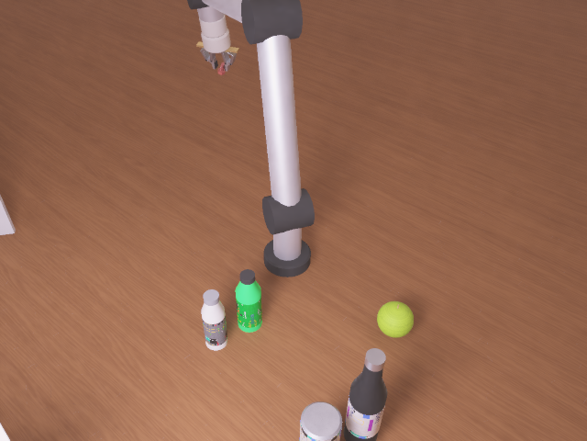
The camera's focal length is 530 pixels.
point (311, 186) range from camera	1.50 metres
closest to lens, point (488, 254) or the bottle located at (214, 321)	the bottle located at (214, 321)
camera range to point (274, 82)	1.01 metres
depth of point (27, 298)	1.17 metres
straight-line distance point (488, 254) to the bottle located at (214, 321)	0.71 metres
